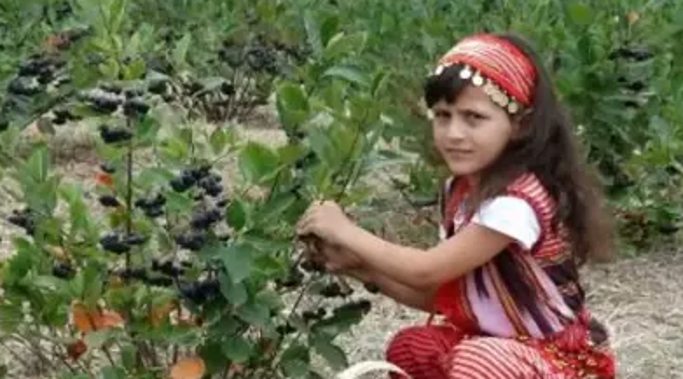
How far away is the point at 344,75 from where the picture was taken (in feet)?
7.70

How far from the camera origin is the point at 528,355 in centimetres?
256

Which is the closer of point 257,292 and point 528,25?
point 257,292

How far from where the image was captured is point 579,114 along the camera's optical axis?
3.98 metres

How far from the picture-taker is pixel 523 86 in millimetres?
2582

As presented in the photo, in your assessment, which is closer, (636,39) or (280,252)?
(280,252)

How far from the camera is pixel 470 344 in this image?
8.36 feet

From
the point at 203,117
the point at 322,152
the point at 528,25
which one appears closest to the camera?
the point at 322,152

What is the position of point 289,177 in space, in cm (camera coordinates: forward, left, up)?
(244, 9, 2)

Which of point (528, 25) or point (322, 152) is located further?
point (528, 25)

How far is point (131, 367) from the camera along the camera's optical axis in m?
2.60

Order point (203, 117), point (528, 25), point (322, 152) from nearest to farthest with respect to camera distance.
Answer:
1. point (322, 152)
2. point (528, 25)
3. point (203, 117)

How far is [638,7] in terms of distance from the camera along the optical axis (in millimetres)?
3981

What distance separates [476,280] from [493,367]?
0.18 meters

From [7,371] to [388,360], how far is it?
78 centimetres

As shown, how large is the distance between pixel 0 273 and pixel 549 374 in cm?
98

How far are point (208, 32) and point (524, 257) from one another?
12.3 ft

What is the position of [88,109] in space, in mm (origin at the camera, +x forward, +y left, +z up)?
(2364, 415, 132)

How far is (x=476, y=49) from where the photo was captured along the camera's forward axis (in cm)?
258

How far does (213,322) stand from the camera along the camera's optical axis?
249 centimetres

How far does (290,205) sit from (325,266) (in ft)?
0.46

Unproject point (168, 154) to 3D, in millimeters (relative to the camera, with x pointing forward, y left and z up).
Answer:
(2387, 286, 58)

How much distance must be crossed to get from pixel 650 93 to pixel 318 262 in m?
1.76
